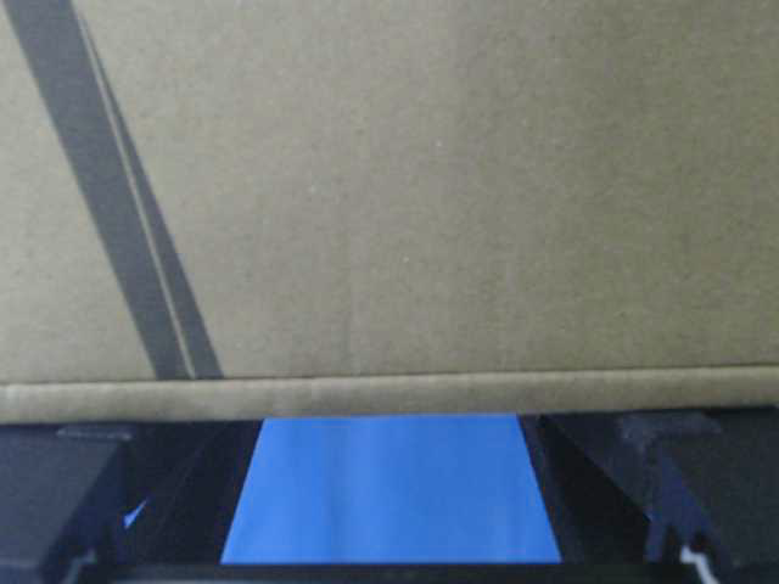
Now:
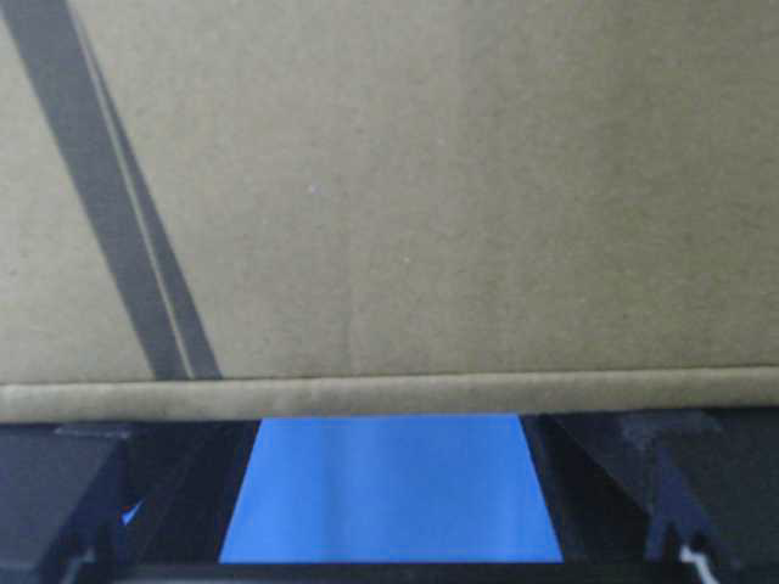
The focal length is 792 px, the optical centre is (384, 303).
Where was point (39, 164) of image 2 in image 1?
moved
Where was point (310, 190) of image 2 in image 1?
moved
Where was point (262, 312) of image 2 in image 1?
moved
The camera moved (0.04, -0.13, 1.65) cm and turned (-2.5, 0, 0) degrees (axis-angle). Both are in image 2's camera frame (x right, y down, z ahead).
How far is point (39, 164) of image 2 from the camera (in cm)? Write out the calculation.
In image 1: it moved, so can't triangulate
Estimated depth ≈ 8.5 cm
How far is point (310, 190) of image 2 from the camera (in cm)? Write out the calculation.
In image 1: it moved, so can't triangulate
Estimated depth ≈ 8.6 cm
